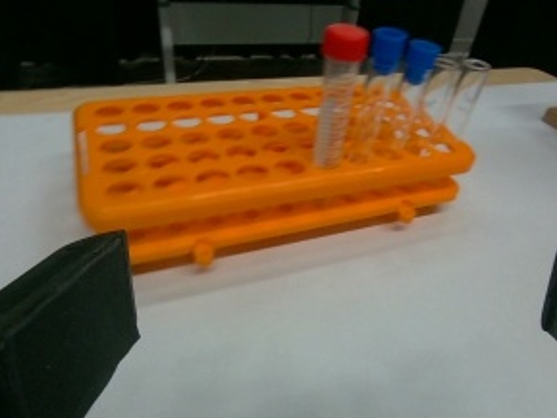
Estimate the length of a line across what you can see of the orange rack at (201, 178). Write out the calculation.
Physical size ≈ 23.7 cm
Edges: (77, 187), (471, 162)
Size in the image = √((471 - 77)² + (187 - 162)²) = 395 px
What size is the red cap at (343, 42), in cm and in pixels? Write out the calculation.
Physical size ≈ 2.2 cm
Edges: (322, 42), (369, 42)
Size in the image = 369 - 322 = 47 px
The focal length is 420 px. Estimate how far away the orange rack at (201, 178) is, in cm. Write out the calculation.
Distance from the camera = focal length · physical size / size in the image = 420 · 23.7 / 395 = 25.2 cm
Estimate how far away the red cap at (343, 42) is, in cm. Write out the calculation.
Distance from the camera = focal length · physical size / size in the image = 420 · 2.2 / 47 = 19.7 cm
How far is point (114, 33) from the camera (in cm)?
143.9
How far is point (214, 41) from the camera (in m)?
1.650
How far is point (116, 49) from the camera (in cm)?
147.4
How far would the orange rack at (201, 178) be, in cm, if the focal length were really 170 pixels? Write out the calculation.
Distance from the camera = focal length · physical size / size in the image = 170 · 23.7 / 395 = 10.2 cm
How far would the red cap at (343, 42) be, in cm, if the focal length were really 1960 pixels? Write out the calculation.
Distance from the camera = focal length · physical size / size in the image = 1960 · 2.2 / 47 = 91.7 cm
